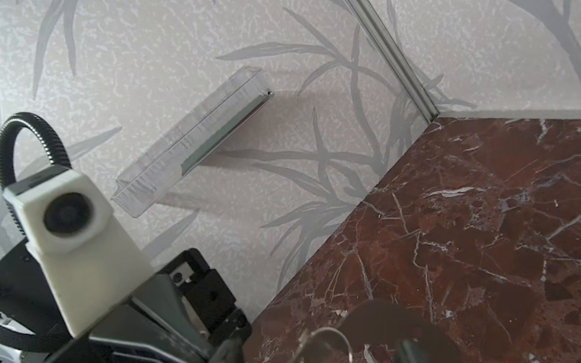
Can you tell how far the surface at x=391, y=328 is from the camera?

48.4 centimeters

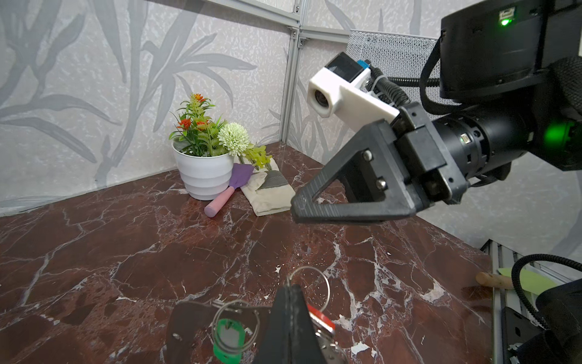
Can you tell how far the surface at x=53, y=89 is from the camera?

37.4 centimeters

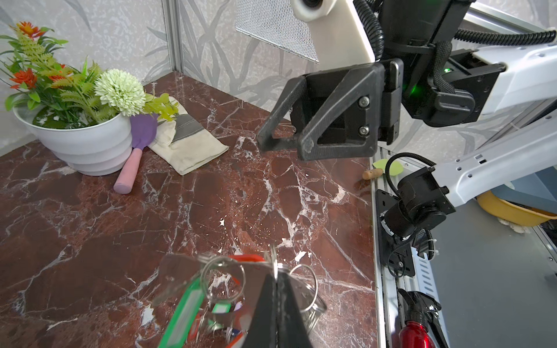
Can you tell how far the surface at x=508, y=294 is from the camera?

43.0 centimeters

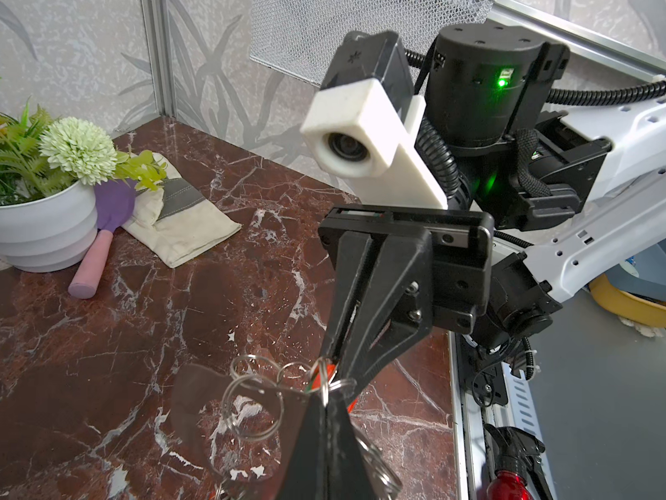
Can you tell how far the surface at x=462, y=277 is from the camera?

15.7 centimeters

